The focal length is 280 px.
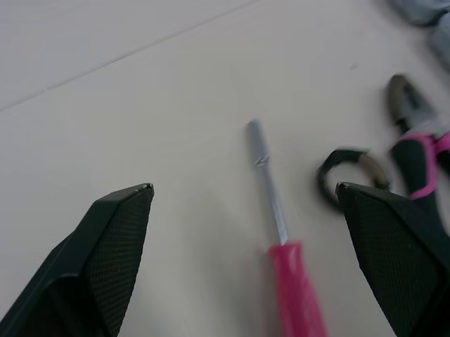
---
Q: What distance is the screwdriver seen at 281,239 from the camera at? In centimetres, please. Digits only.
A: 15.5
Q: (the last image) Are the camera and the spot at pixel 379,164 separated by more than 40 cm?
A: nope
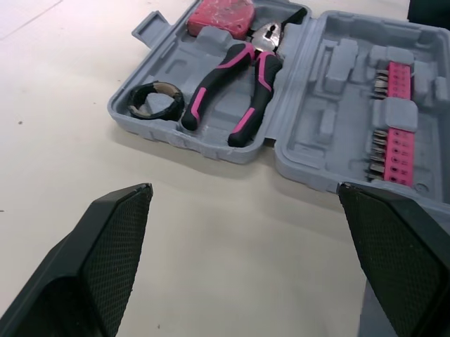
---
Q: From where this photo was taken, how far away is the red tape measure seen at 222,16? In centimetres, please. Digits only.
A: 27.3
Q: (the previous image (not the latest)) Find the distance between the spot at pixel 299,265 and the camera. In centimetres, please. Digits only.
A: 13.8
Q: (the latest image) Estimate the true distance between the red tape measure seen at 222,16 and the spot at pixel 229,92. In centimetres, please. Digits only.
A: 10.2
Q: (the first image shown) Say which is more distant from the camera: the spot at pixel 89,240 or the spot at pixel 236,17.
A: spot at pixel 236,17
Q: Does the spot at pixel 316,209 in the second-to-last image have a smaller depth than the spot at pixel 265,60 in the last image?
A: yep
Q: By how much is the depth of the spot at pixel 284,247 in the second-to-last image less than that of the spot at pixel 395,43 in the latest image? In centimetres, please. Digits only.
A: 11.1
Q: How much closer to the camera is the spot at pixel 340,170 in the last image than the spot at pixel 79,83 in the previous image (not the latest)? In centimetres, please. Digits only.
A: 6.2
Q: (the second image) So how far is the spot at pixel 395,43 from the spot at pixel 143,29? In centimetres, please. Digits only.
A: 23.6
